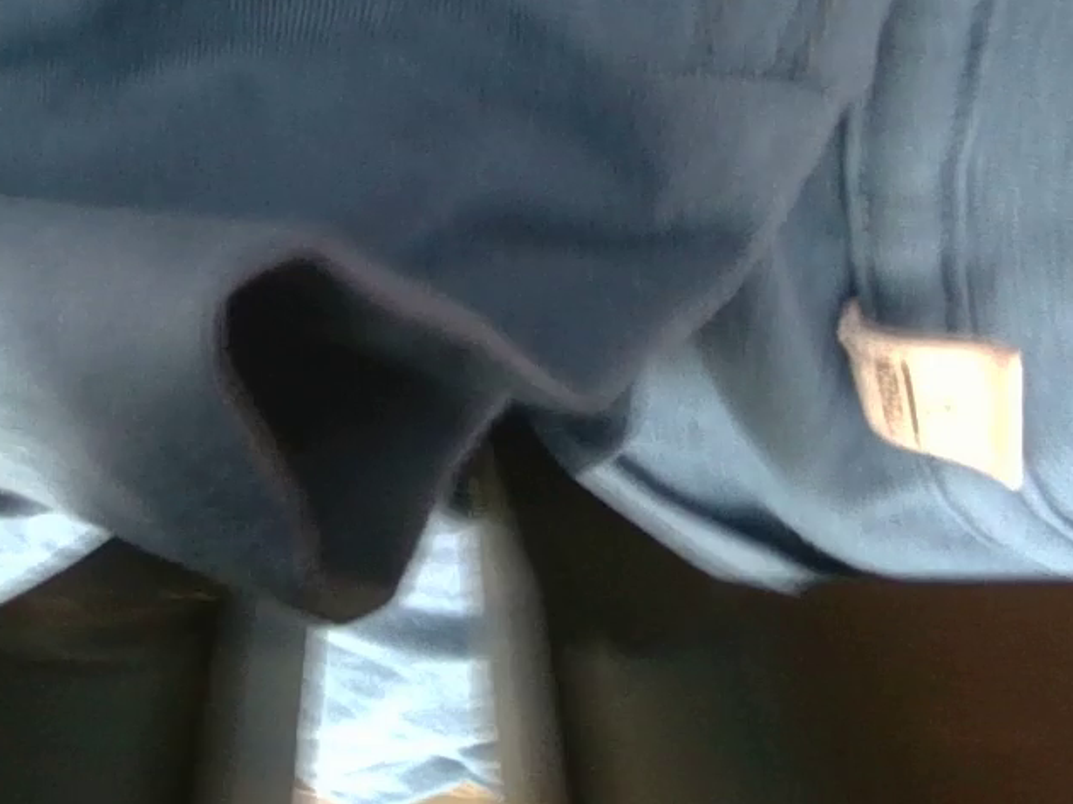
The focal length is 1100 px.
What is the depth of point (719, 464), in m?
0.144
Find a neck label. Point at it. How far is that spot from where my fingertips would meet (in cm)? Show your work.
Where the fingertips would meet: at (393, 399), depth ≈ 14.9 cm
Neck label: at (932, 406), depth ≈ 12.1 cm
Forward = object depth − fingertip depth = 12.1 − 14.9 = -2.8 cm
Right of the fingertips ≈ 6.0 cm
Down from the fingertips ≈ -0.2 cm
Distance = √(forward² + right² + down²) = √((-2.8)² + 6.0² + (-0.2)²) = 6.6 cm
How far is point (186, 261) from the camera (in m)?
0.092
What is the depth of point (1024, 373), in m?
0.115
